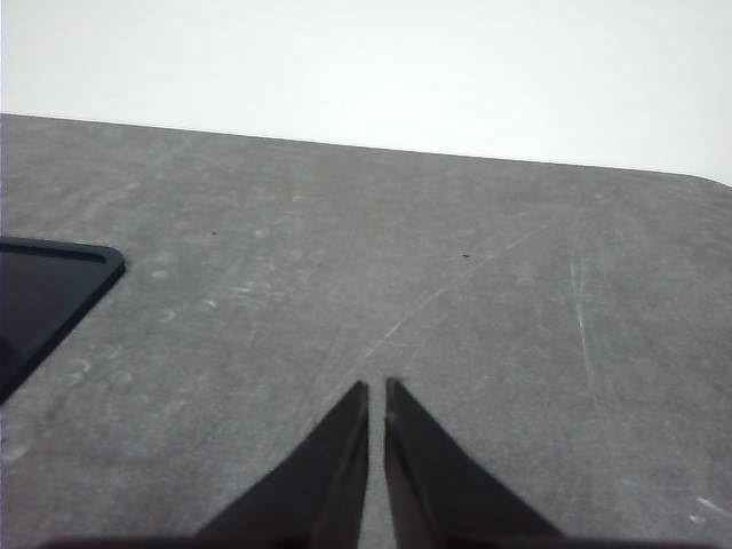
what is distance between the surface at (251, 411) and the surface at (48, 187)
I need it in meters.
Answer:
~0.38 meters
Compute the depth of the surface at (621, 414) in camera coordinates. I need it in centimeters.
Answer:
It's 31 centimeters away.
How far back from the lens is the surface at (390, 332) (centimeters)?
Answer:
Depth: 36 centimeters.
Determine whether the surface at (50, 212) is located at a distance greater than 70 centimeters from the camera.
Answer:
no
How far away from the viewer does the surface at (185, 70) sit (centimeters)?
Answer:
Maybe 67 centimeters.
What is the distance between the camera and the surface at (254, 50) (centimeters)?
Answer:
Its depth is about 65 centimeters.
